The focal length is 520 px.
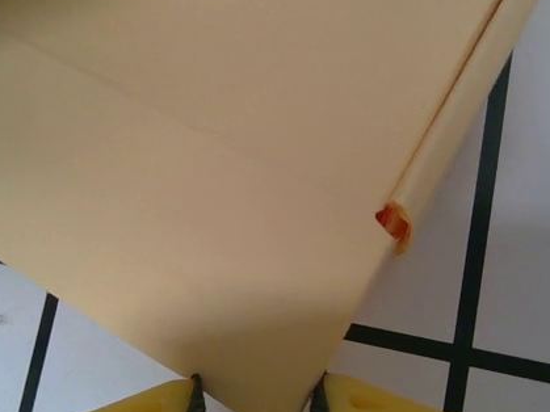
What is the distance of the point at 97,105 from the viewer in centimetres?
9.5

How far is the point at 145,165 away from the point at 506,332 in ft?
0.272

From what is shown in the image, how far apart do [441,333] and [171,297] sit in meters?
0.061

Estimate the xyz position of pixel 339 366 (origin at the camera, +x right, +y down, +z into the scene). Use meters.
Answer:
(0.014, 0.036, 0.117)

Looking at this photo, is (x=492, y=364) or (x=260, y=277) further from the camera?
(x=492, y=364)

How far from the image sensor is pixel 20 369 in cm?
12.8

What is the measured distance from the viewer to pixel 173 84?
0.307 feet

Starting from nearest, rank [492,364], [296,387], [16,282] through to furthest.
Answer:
[296,387] < [492,364] < [16,282]

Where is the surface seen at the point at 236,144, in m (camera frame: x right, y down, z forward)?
(-0.007, -0.011, 0.092)

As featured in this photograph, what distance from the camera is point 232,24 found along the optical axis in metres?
0.095

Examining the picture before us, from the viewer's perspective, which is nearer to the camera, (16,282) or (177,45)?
(177,45)

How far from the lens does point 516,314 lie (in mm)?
113

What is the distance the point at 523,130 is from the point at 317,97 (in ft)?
0.181

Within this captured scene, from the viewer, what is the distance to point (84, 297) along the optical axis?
0.303ft

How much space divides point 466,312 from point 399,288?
0.049 ft

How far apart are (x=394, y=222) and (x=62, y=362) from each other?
90 millimetres

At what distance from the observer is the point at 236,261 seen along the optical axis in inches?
3.57

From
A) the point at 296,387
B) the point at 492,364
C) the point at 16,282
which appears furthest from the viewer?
the point at 16,282

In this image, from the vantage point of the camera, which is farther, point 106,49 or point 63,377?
point 63,377

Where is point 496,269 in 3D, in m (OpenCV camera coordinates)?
(0.048, 0.014, 0.116)

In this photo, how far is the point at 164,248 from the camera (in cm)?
9.1

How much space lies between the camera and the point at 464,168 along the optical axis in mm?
121
